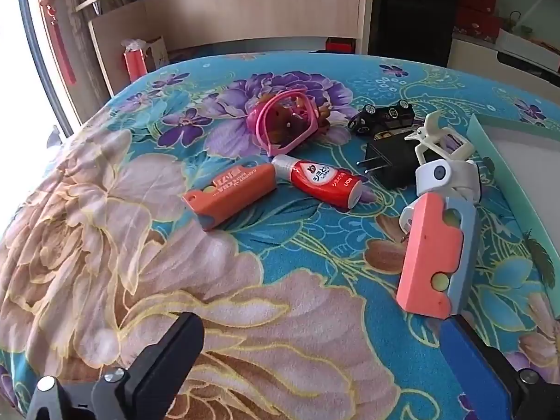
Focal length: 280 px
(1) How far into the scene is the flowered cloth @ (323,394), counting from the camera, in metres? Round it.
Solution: 0.13
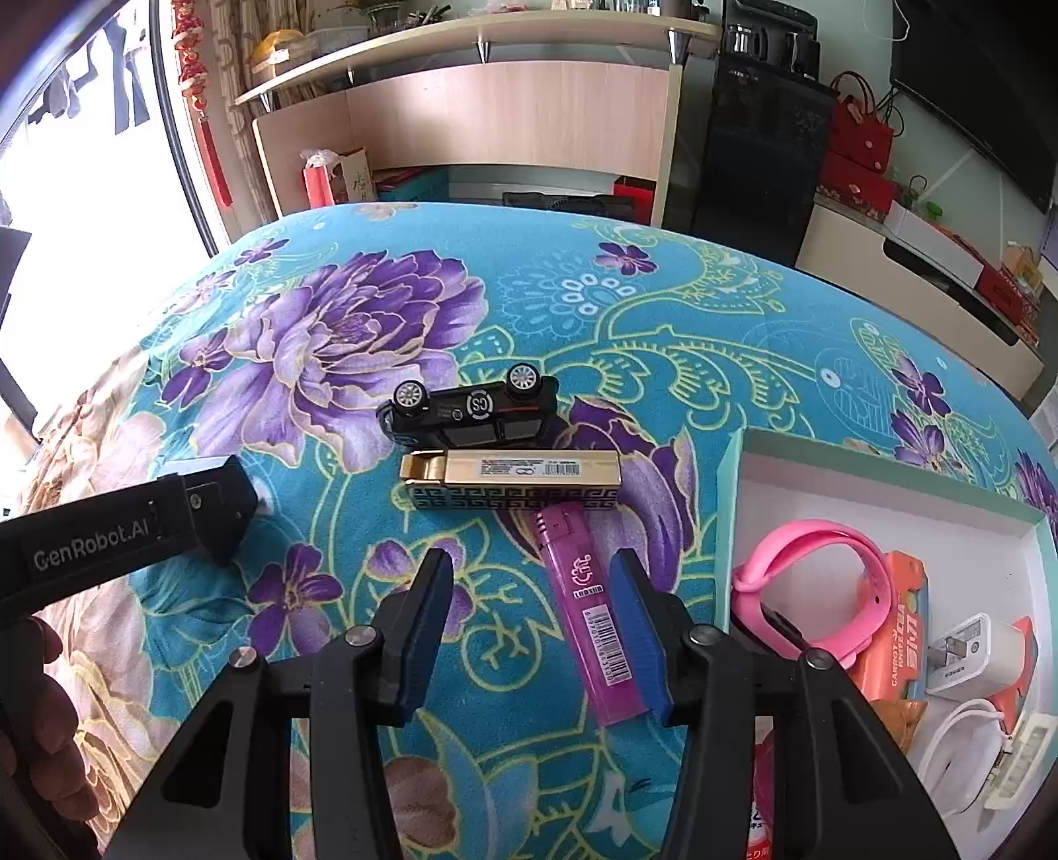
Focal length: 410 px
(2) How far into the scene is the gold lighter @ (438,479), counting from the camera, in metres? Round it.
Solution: 0.14
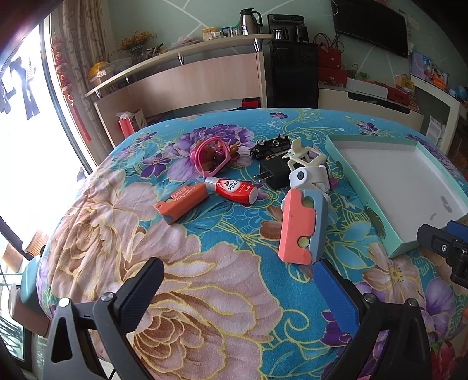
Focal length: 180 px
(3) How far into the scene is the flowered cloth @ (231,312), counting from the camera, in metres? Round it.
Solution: 0.14
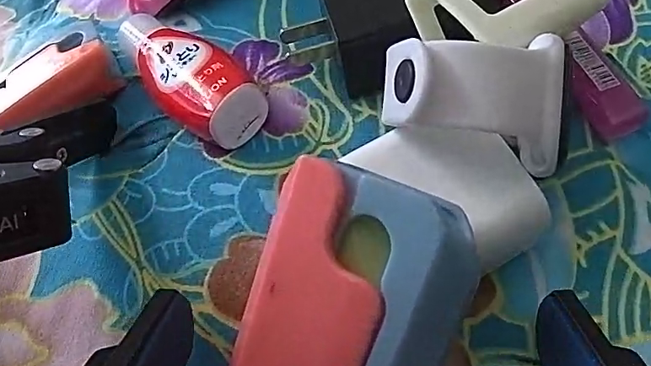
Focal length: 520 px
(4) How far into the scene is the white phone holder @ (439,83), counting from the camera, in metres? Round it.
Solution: 0.11
